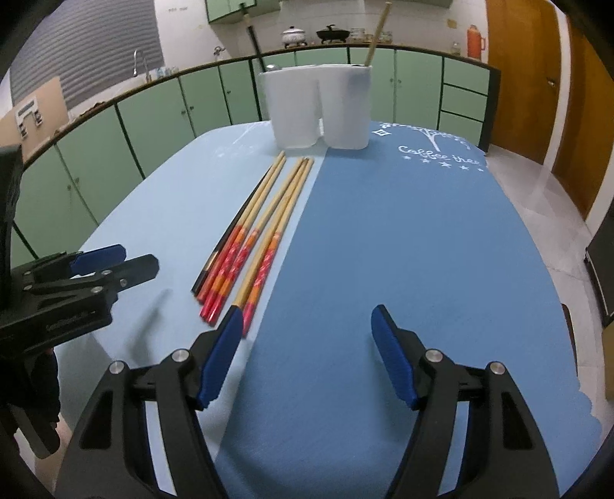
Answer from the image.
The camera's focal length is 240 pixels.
Q1. Assess if the surface at 155,144 is at a larger distance from the camera than the surface at 456,340. (yes/no)
A1. Yes

Q2. Please report the distance between the lens and the surface at 160,155. [m] Digits only.
A2. 1.250

Q3. Along the viewing direction, how far away is the surface at 406,126 (m)? Digits only.
A3. 0.376

Q4. Which sits in front relative to the camera, the surface at 217,438 or the surface at 347,306?
A4. surface at 217,438

Q5. how about the surface at 387,148, is it farther than 0.2 m from the camera
(yes/no)
A5. Yes

Q6. Between the surface at 387,148 and the surface at 160,155, what's the distance (m)? Digits only.
A6. 1.526

